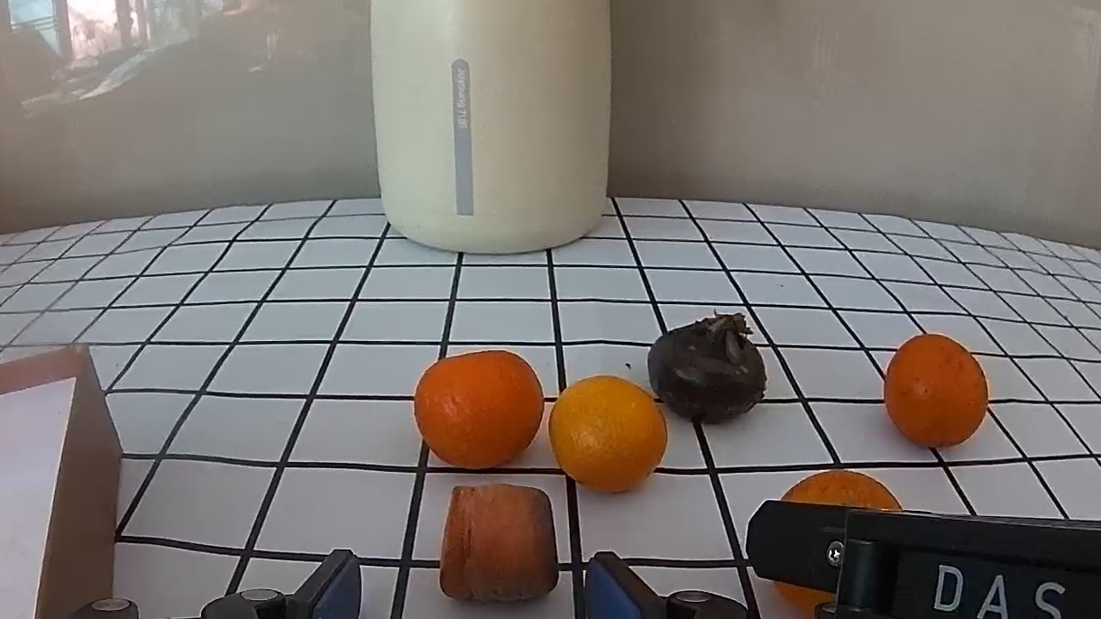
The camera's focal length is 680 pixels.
If the carrot chunk were nudged slightly to the right from the camera's view, would the carrot chunk and the dark round fruit at (706,367) end up closer together or further apart?
1: closer together
2: further apart
Answer: 1
Would tapping the brown box at (82,466) from the right move it closer to the middle of the image?
1: yes
2: no
Answer: 2
In a pixel editor, which arrow, left or right, would you hold to drag a marker placed on the carrot chunk over to the dark round fruit at (706,367)?
1: left
2: right
Answer: 2
With only the camera's flash lighting them and equally reflective surfaces, which should I tell someone will look dimmer, the dark round fruit at (706,367) or the carrot chunk?
1: the carrot chunk
2: the dark round fruit
Answer: 2
